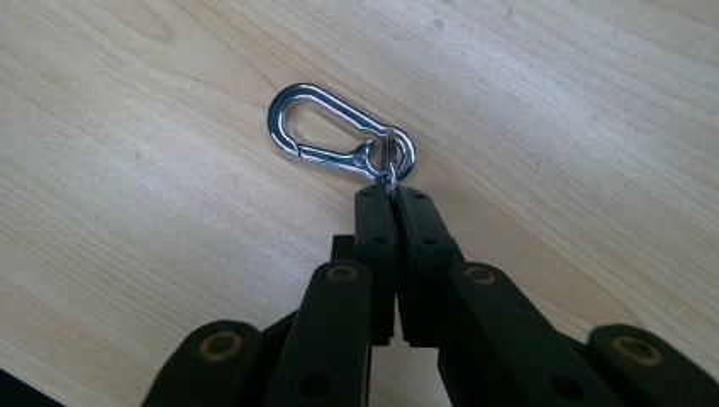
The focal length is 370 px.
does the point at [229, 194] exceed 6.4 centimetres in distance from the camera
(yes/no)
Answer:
Yes
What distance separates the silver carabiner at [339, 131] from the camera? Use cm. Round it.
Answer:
12 centimetres, roughly.
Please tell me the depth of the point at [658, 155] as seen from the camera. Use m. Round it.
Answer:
0.12 metres.
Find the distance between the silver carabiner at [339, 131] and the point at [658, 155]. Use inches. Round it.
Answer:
Roughly 4 inches in a straight line.
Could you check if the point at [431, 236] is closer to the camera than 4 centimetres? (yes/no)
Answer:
No
